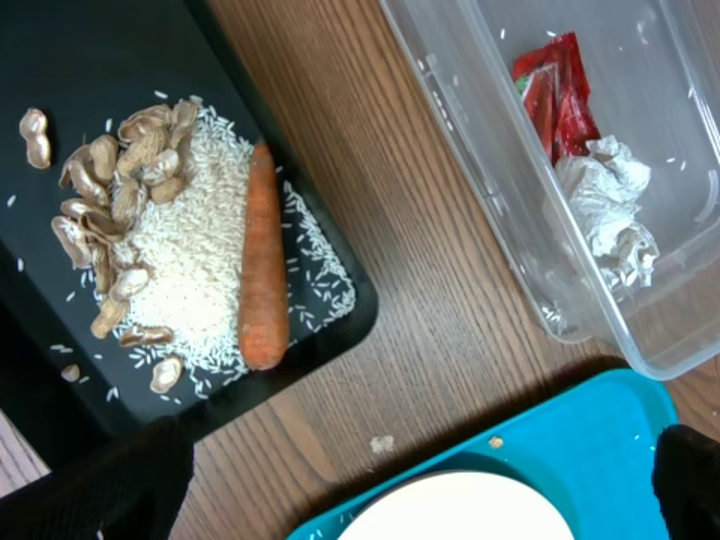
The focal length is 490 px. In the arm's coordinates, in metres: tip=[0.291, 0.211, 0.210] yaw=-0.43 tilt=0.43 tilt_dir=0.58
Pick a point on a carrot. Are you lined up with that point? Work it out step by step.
Carrot: pixel (264, 305)
Where the gripper would land: (342, 294)
Offset right in the image: about -0.043 m
Offset up in the image: about -0.001 m
Image right, in the arm's axes = (cos(yaw), sin(yaw)) = (cos(-0.43), sin(-0.43)) = (0.909, -0.417)
Image up, in the arm's axes = (-sin(yaw), cos(yaw)) = (0.417, 0.909)
Move = offset right * image right + offset up * image up = -0.043 * (0.909, -0.417) + (-0.001) * (0.417, 0.909) = (-0.040, 0.017) m
New position = tip + move = (0.291, 0.211) + (-0.040, 0.017) = (0.251, 0.228) m
Length of the move = sqrt((-0.040)^2 + 0.017^2) = 0.043 m
Lined up (within 0.02 m)? 0.043 >= 0.02, so no
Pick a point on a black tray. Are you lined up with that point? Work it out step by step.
Black tray: pixel (74, 59)
Where the gripper would land: (342, 294)
Offset right in the image: about -0.139 m
Offset up in the image: about 0.129 m
Image right, in the arm's axes = (cos(yaw), sin(yaw)) = (cos(-0.43), sin(-0.43)) = (0.909, -0.417)
Image up, in the arm's axes = (-sin(yaw), cos(yaw)) = (0.417, 0.909)
Move = offset right * image right + offset up * image up = -0.139 * (0.909, -0.417) + 0.129 * (0.417, 0.909) = (-0.073, 0.175) m
New position = tip + move = (0.291, 0.211) + (-0.073, 0.175) = (0.218, 0.386) m
Length of the move = sqrt((-0.073)^2 + 0.175^2) = 0.190 m
Lined up (within 0.02 m)? 0.190 >= 0.02, so no
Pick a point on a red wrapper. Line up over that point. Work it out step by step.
Red wrapper: pixel (551, 81)
Where the gripper would land: (342, 294)
Offset right in the image: about 0.122 m
Offset up in the image: about 0.130 m
Image right, in the arm's axes = (cos(yaw), sin(yaw)) = (cos(-0.43), sin(-0.43)) = (0.909, -0.417)
Image up, in the arm's axes = (-sin(yaw), cos(yaw)) = (0.417, 0.909)
Move = offset right * image right + offset up * image up = 0.122 * (0.909, -0.417) + 0.130 * (0.417, 0.909) = (0.165, 0.067) m
New position = tip + move = (0.291, 0.211) + (0.165, 0.067) = (0.456, 0.278) m
Length of the move = sqrt(0.165^2 + 0.067^2) = 0.178 m
Lined up before the move (within 0.02 m)? 0.178 >= 0.02, so no
